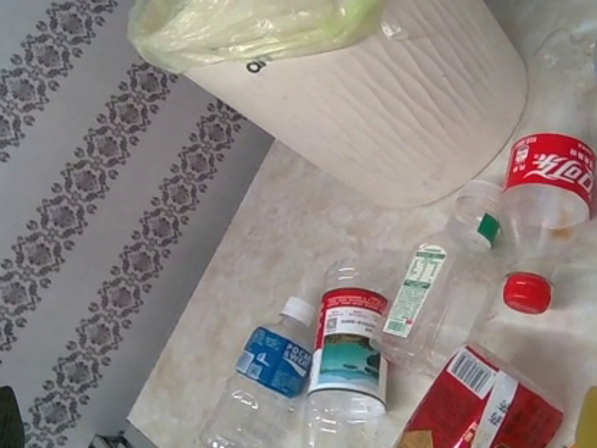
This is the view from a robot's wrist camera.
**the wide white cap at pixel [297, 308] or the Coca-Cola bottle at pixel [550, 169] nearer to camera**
Coca-Cola bottle

